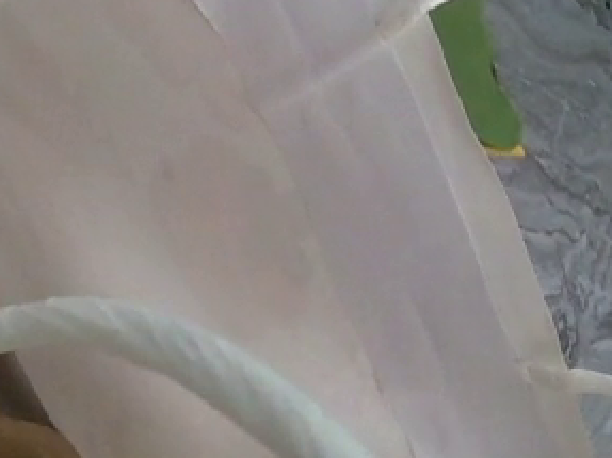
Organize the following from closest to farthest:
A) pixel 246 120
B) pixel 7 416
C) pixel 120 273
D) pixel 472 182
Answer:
pixel 472 182 → pixel 246 120 → pixel 120 273 → pixel 7 416

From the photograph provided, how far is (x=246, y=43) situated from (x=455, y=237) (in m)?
0.063

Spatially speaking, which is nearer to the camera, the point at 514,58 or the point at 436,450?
the point at 436,450

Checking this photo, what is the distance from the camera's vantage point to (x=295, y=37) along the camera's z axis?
0.182 m

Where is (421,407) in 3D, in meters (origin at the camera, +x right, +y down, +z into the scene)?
(0.027, 0.043, 0.200)

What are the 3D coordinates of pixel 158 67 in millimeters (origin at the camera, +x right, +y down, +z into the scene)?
(-37, -40, 209)

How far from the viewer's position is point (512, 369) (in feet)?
0.589

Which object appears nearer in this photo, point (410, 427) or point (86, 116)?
point (410, 427)

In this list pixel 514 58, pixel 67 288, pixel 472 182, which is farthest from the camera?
pixel 514 58

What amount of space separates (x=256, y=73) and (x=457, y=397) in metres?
0.087

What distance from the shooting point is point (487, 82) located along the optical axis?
0.543 m

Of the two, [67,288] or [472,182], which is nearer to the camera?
[472,182]

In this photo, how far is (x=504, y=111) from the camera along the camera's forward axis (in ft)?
1.764

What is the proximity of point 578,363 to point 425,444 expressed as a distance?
48.8 centimetres

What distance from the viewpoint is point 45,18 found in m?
0.220

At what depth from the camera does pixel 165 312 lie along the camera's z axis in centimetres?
24.4

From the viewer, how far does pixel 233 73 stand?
0.196 m

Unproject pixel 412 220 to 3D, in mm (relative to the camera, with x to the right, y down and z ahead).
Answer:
(22, -2, 183)

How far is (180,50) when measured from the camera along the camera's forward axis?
0.202 metres

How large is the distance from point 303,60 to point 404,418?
0.089 metres

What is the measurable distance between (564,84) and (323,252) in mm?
595

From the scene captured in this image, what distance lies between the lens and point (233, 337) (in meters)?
0.232

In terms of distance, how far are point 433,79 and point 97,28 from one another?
0.303 ft
